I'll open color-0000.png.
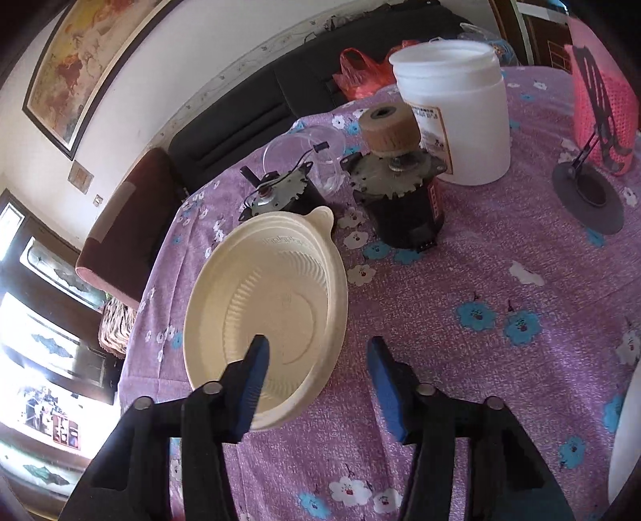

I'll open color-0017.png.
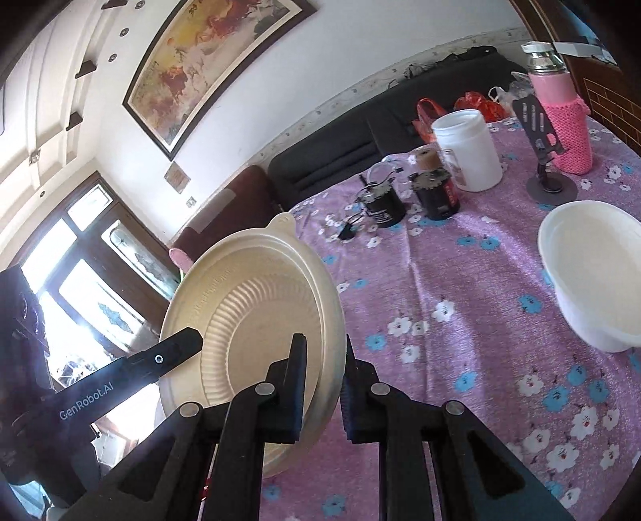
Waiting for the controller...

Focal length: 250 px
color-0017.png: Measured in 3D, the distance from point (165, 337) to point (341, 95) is 166.8 cm.
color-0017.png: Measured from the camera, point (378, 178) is 36.3 cm away.
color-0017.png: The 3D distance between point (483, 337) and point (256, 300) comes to 19.1 cm.
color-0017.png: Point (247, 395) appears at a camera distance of 7.6 cm.
